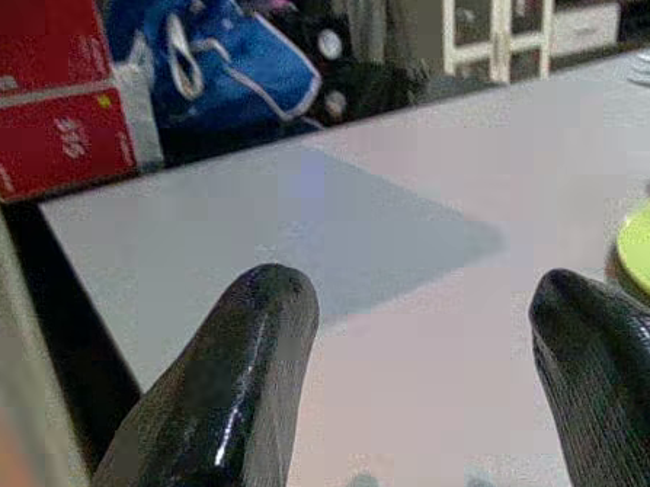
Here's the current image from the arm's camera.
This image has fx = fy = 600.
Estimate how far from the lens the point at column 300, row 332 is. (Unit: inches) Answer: It's about 3.7 in away.
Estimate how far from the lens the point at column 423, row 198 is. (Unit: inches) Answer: It's about 21.1 in away.
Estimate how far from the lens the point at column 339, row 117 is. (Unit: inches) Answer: It's about 35.0 in away.
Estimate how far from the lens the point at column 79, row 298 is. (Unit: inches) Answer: It's about 18.8 in away.
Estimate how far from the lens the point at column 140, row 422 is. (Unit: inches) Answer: It's about 2.7 in away.
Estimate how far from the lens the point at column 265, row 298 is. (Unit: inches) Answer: It's about 3.3 in away.
